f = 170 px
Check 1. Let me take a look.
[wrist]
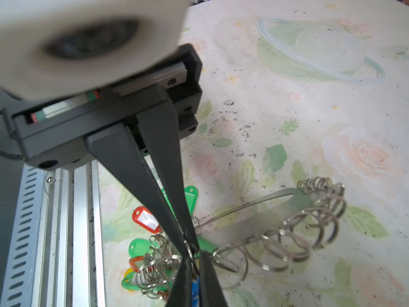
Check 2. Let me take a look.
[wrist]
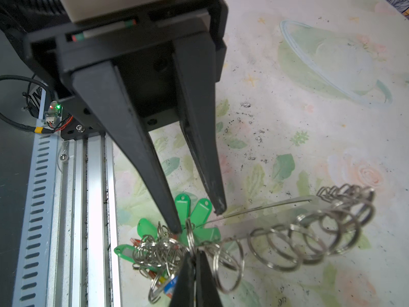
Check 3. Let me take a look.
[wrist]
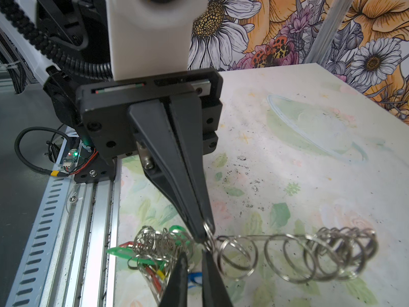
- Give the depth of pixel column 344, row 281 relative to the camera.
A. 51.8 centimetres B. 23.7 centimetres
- B.
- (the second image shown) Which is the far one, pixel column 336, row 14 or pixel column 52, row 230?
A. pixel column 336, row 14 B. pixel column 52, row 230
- A.
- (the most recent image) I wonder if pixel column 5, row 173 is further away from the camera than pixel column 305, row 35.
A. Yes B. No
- B.
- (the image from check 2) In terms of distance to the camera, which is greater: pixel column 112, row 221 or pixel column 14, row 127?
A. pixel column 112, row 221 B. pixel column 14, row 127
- B.
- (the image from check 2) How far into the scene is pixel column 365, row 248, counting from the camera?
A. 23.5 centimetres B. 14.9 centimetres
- A.
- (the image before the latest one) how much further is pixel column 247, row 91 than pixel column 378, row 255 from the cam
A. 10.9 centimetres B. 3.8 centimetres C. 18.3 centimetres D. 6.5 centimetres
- A.
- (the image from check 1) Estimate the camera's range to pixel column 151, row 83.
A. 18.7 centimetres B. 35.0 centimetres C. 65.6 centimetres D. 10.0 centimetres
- D.
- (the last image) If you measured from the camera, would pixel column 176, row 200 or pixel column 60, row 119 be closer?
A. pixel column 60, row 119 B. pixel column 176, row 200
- B.
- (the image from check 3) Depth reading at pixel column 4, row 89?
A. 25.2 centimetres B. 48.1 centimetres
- B.
